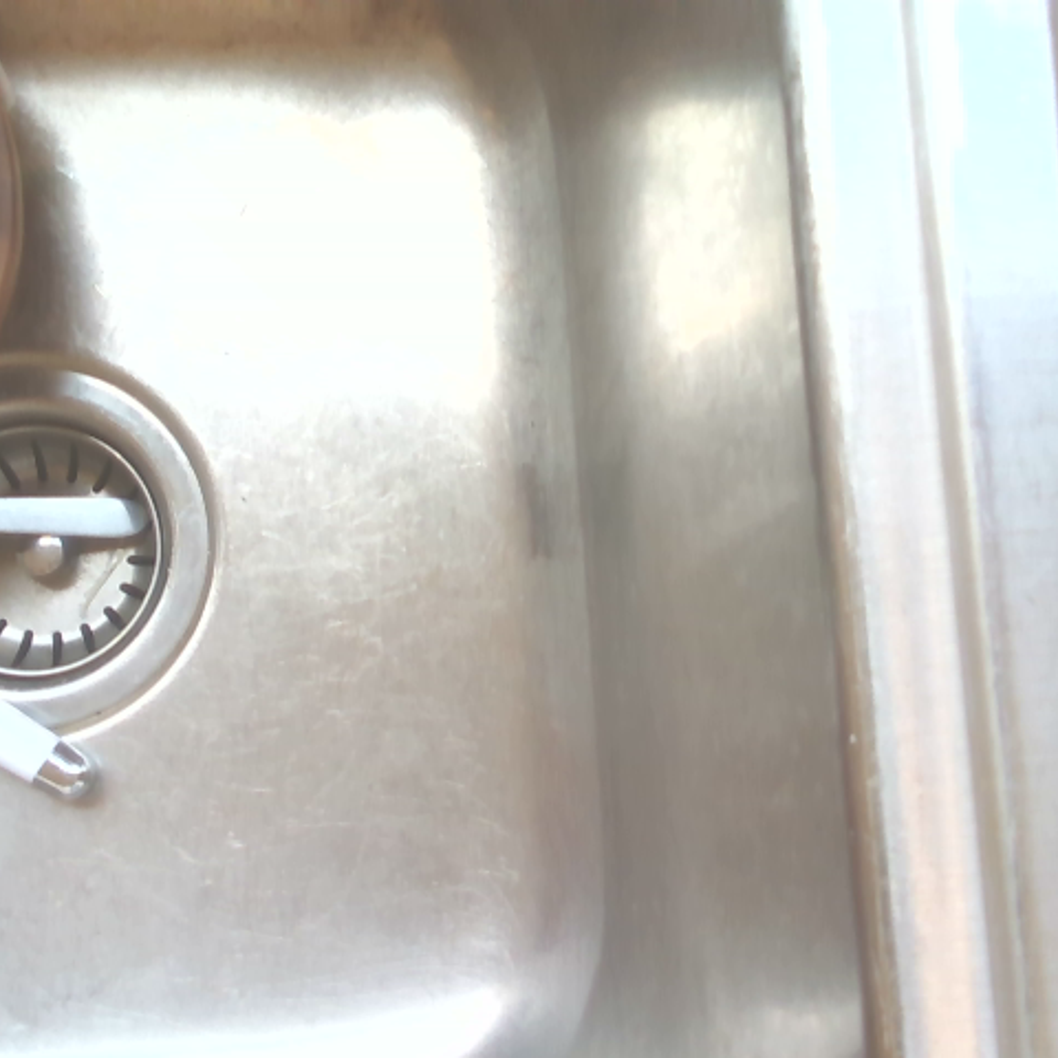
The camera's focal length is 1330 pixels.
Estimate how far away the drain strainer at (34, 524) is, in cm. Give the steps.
Physical size ≈ 7.6 cm
Endpoints: (34, 426), (34, 675)
Apparent size = 675 - 426 = 249 px
Distance from the camera = focal length * physical size / apparent size = 1330 * 7.6 / 249 = 40.6 cm
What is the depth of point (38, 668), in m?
0.405
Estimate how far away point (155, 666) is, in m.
0.401
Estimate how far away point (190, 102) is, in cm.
41.6
